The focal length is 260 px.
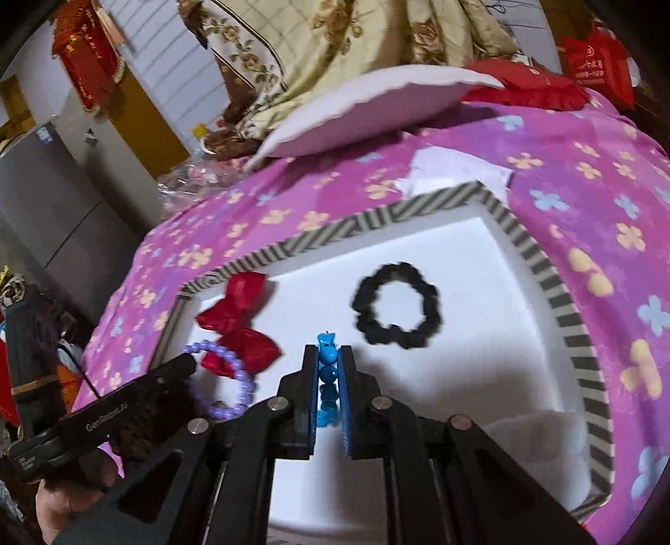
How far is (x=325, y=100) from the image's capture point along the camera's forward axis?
1.079ft

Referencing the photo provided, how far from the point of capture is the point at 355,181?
327 mm

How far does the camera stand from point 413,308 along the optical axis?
166 mm

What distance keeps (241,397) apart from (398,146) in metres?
0.395

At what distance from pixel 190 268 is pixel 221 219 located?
143mm

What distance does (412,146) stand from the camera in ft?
1.041

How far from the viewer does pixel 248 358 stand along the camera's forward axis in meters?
0.183

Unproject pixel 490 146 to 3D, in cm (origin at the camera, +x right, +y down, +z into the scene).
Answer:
(21.4, -17.9, 24.0)

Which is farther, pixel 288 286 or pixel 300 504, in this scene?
pixel 288 286

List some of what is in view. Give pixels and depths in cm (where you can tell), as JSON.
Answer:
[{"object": "black hair tie", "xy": [396, 310]}, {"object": "purple bracelet", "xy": [239, 375]}, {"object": "red bow", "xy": [236, 323], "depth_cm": 21.5}, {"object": "blue bracelet", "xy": [326, 356]}]

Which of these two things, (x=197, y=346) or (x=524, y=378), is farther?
(x=197, y=346)

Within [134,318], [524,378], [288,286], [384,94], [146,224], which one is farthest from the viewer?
[146,224]

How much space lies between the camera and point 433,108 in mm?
310

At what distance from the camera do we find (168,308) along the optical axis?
0.349m

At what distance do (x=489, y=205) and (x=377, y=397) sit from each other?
167mm

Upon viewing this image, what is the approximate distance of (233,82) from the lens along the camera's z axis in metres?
0.638

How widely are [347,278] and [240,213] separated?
325 mm

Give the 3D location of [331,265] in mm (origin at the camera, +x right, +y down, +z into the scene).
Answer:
(7, -19, 230)
